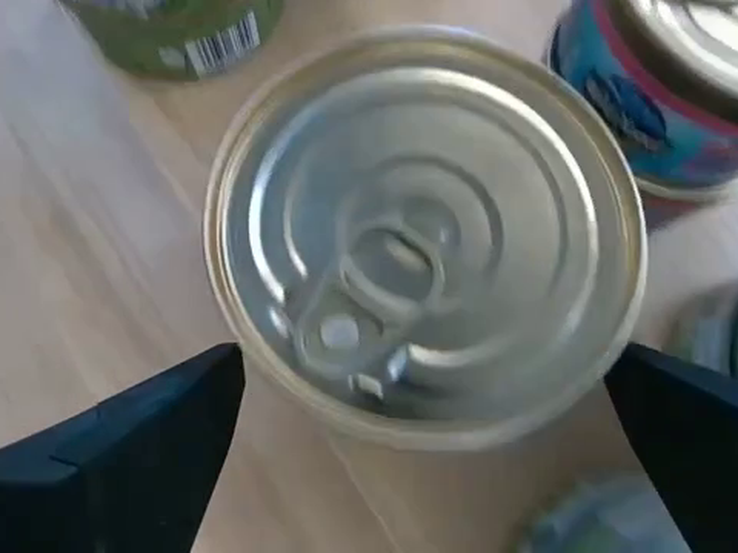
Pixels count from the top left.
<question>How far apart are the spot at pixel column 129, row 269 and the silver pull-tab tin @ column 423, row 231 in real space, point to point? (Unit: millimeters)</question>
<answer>180 mm</answer>
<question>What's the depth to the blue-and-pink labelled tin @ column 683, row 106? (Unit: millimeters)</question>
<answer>125 mm</answer>
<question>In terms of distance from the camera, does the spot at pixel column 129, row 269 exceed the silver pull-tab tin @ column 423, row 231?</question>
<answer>yes</answer>
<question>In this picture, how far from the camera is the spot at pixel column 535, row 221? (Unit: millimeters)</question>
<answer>102 mm</answer>
